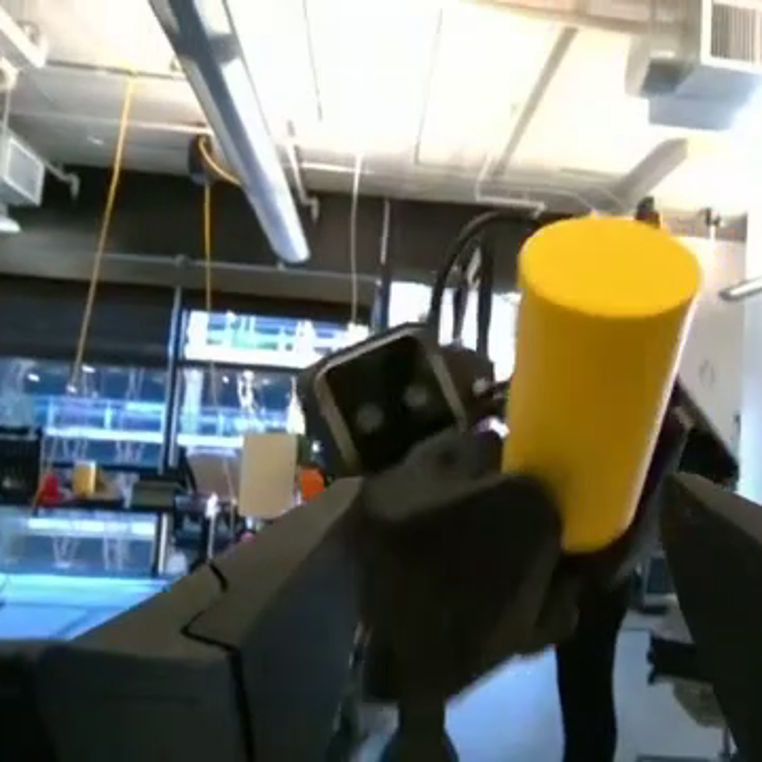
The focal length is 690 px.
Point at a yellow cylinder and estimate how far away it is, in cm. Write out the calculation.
Location: (608, 274)
Endpoints: (514, 379), (670, 391)
Size in the image = √((670 - 514)² + (391 - 379)²) = 156 px
Physical size ≈ 2.6 cm
Depth = focal length · physical size / size in the image = 690 · 2.6 / 156 = 11.5 cm
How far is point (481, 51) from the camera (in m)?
3.41
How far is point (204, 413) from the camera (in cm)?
467.8
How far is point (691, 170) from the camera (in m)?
4.28
